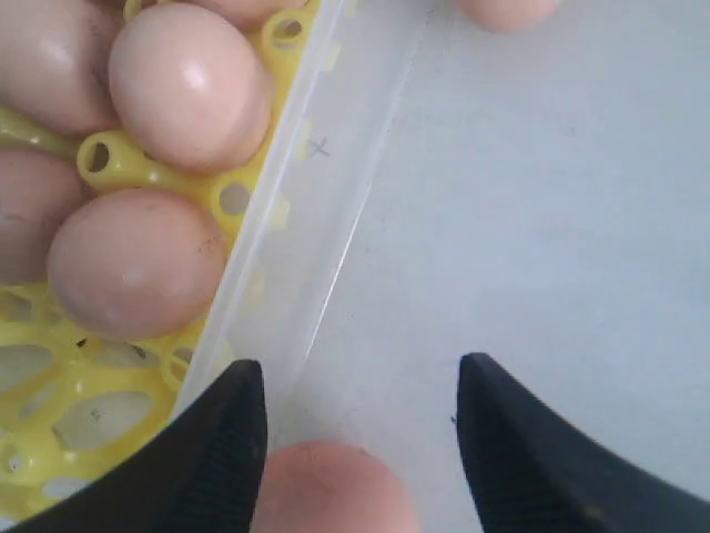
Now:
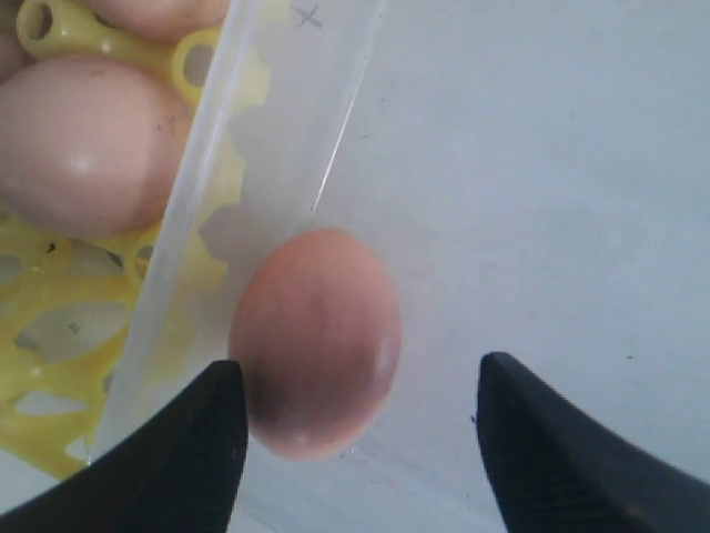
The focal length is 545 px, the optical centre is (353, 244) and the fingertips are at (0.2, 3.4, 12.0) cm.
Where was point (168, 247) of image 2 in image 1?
[208, 346]
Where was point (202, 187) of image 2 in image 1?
[238, 297]
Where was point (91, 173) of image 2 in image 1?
[142, 287]
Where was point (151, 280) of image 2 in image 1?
[192, 373]
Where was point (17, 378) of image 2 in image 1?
[52, 462]
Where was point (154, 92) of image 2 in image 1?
[195, 220]
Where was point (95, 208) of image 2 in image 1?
[143, 315]
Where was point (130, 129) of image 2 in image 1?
[176, 252]
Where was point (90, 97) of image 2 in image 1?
[145, 226]
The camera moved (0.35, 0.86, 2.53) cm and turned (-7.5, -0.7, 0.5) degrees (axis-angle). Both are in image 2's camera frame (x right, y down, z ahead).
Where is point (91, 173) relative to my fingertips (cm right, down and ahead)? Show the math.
In image 1: (142, 287)
Lens distortion: small
Without the rotation = (142, 287) rotated by (7.5, 0.7, -0.5) degrees = (150, 217)
Parallax in x = 150 − 91 = 59 px
Pixels from centre = 150 − 353 = -203 px
Depth = (focal length × move right − pixels from centre × move ahead) ÷ parallax = (545 × 0.35 − (-203) × 2.53) ÷ 59 = (190.75 − (-513.59)) ÷ 59 = 704.34 ÷ 59 = 11.9 cm
Right of the camera = (x − centre x) × depth ÷ focal length = (91 − 353) × 11.9 ÷ 545 = -5.7 cm
Down from the camera = (y − centre y) × depth ÷ focal length = (173 − 244) × 11.9 ÷ 545 = -1.6 cm
From the fingertips = (right, down, depth) − fingertips = (-5.7, -1.6, 11.9) − (0.2, 3.4, 12.0) = (-5.9, -5.0, -0.1) cm
Would closing now pinch that exact spot? no
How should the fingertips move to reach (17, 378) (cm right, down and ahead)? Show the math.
In image 1: (52, 462)
Lens distortion: small
Without the rotation = (52, 462) rotated by (7.5, 0.7, -0.5) degrees = (75, 384)
Parallax in x = 75 − 17 = 58 px
Pixels from centre = 75 − 353 = -278 px
Depth = (focal length × move right − pixels from centre × move ahead) ÷ parallax = (545 × 0.35 − (-278) × 2.53) ÷ 58 = (190.75 − (-703.34)) ÷ 58 = 894.09 ÷ 58 = 15.4 cm
Right of the camera = (x − centre x) × depth ÷ focal length = (17 − 353) × 15.4 ÷ 545 = -9.5 cm
Down from the camera = (y − centre y) × depth ÷ focal length = (378 − 244) × 15.4 ÷ 545 = 3.8 cm
From the fingertips = (right, down, depth) − fingertips = (-9.5, 3.8, 15.4) − (0.2, 3.4, 12.0) = (-9.7, 0.4, 3.4) cm
Would closing now pinch that exact spot? no
